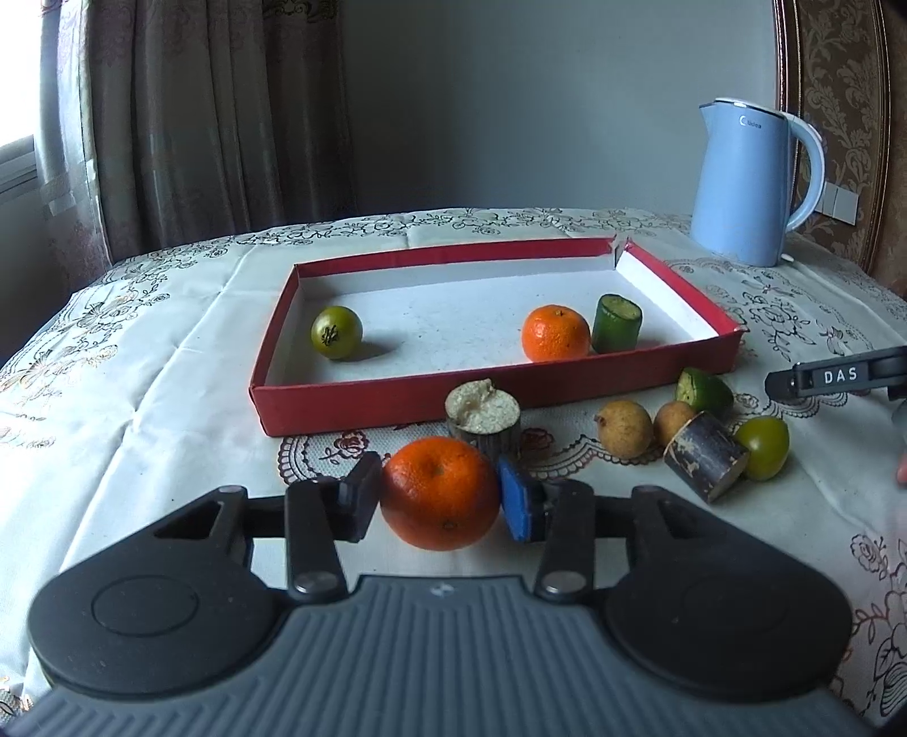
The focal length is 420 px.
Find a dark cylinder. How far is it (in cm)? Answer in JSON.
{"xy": [707, 455], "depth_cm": 16.1}
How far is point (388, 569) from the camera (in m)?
0.152
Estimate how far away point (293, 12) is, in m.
0.798
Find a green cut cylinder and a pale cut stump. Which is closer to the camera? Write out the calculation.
Green cut cylinder: pixel (616, 323), depth ≈ 26.1 cm
Pale cut stump: pixel (482, 416), depth ≈ 18.9 cm
Comparison: 18.9 < 26.1
Closer to the camera: pale cut stump
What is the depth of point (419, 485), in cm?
13.4
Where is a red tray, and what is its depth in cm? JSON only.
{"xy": [395, 400], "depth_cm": 21.0}
